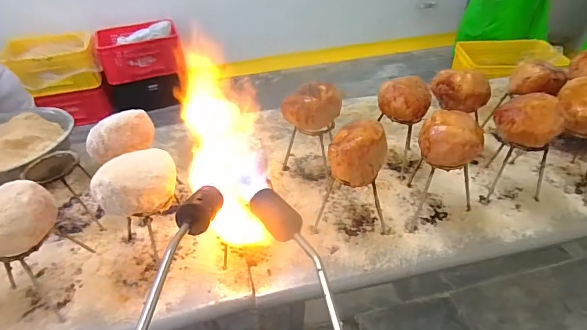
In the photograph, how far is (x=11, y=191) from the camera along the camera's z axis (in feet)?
2.146

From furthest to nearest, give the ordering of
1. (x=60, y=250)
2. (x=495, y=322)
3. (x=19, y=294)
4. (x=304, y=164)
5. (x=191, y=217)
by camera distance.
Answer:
(x=495, y=322) → (x=304, y=164) → (x=60, y=250) → (x=19, y=294) → (x=191, y=217)

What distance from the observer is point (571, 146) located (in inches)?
44.17

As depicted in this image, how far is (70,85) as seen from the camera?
2547 mm

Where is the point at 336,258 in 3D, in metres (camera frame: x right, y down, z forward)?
(0.088, 0.192, 0.784)

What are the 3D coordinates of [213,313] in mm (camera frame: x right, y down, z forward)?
(-149, 279, 715)

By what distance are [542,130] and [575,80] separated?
11.80 inches

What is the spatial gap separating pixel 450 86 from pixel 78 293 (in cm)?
93.4

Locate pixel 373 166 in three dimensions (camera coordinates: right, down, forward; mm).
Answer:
(150, 3, 717)

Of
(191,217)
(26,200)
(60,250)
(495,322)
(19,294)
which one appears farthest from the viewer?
(495,322)

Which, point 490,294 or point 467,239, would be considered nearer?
point 467,239

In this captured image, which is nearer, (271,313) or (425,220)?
(425,220)

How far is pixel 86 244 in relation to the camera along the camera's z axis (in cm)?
85.2

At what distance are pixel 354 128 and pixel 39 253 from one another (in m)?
0.738

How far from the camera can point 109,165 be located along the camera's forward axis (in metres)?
0.689

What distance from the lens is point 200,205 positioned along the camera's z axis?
549 millimetres

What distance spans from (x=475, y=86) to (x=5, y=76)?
1503 mm

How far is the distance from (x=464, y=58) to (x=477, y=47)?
0.497 feet

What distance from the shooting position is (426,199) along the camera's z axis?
3.021 ft

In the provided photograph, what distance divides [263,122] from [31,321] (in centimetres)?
75.6

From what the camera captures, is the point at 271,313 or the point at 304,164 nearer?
the point at 304,164

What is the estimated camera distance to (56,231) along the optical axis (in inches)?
35.50

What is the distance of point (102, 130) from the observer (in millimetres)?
774
